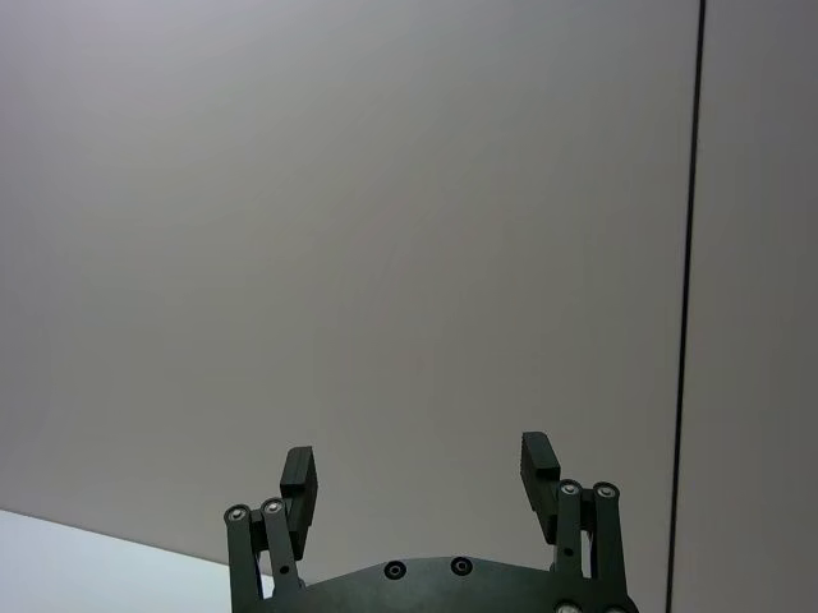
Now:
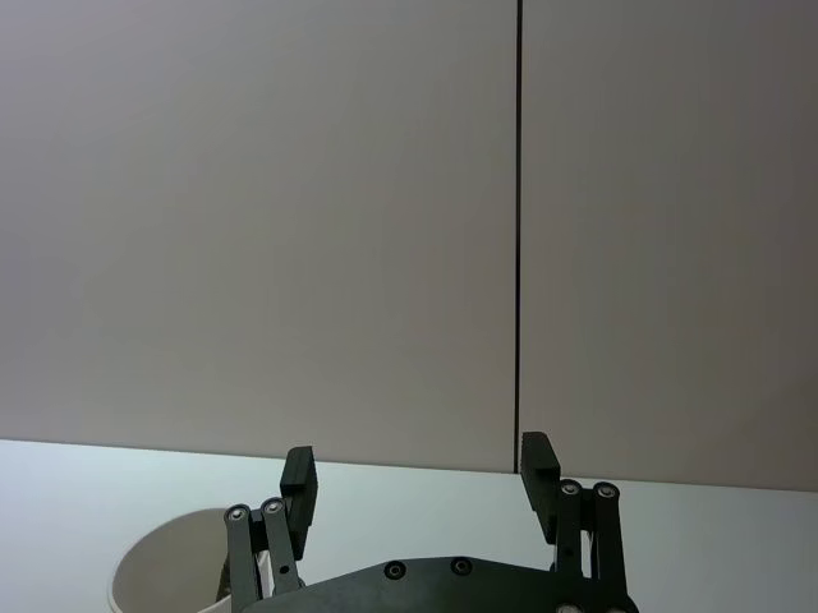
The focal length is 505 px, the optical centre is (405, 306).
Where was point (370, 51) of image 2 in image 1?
[521, 170]
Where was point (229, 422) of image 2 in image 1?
[317, 549]
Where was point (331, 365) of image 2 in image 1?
[441, 502]
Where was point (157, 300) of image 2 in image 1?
[263, 406]
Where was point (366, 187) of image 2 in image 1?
[503, 309]
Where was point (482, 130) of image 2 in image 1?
[644, 258]
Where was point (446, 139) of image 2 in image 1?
[601, 265]
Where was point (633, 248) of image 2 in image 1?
out of view
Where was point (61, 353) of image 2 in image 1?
[159, 448]
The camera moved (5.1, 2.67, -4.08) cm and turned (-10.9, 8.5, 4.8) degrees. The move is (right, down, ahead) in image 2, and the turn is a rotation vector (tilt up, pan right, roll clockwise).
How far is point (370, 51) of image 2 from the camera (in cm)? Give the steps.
In image 1: (521, 170)
Lens distortion: small
Corrected for the turn = (521, 170) rotated by (10.9, -8.5, -4.8) degrees = (433, 57)
Disparity in x = 433 - 370 = 63 px
Pixels from centre = 433 - 405 = 28 px
Depth = (focal length · move right - pixels from centre · move ahead) / disparity = (505 · 5.1 - 28 · (-4.08)) / 63 = (2575.5 - (-114.24)) / 63 = 2689.74 / 63 = 42.7 cm
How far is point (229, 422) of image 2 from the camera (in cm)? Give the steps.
In image 1: (317, 549)
Lens distortion: small
Corrected for the turn = (317, 549) rotated by (10.9, -8.5, -4.8) degrees = (263, 454)
Disparity in x = 263 - 229 = 34 px
Pixels from centre = 263 - 405 = -142 px
Depth = (focal length · move right - pixels from centre · move ahead) / disparity = (505 · 5.1 - (-142) · (-4.08)) / 34 = (2575.5 - 579.36) / 34 = 1996.14 / 34 = 58.7 cm
